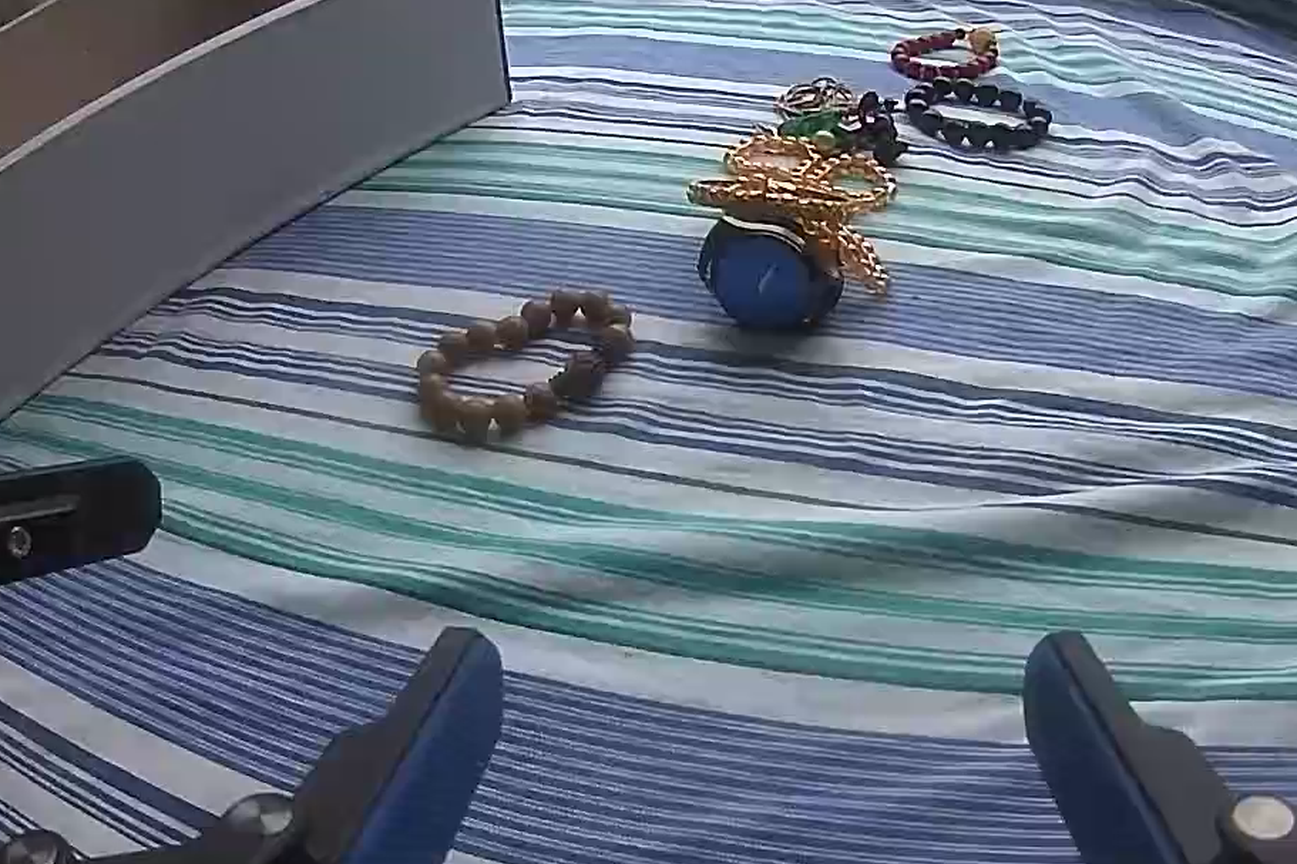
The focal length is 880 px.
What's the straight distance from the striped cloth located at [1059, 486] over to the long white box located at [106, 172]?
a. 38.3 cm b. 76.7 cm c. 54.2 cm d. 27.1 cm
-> a.
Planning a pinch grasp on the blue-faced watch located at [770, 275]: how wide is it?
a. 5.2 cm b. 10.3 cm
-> a.
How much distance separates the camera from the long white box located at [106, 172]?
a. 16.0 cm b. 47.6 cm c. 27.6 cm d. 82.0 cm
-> c.
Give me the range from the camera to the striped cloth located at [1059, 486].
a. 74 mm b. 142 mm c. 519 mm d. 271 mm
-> d.
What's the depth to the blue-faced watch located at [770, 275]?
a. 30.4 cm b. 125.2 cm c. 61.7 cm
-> a.
